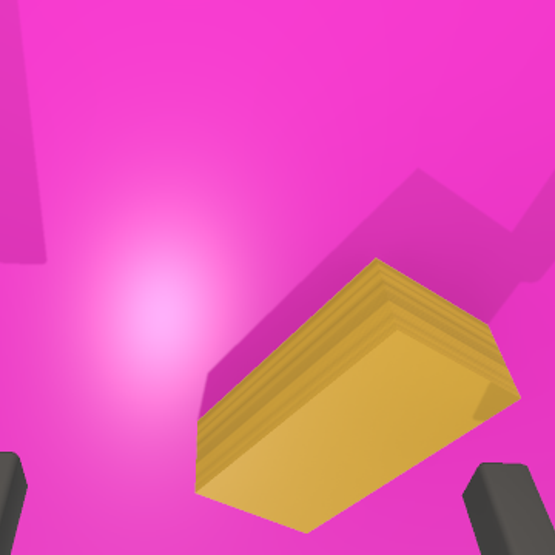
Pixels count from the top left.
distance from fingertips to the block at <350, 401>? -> 2.3 cm
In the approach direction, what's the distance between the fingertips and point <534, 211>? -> 2.9 cm
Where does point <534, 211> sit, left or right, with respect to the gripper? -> Right
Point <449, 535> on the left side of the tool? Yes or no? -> No
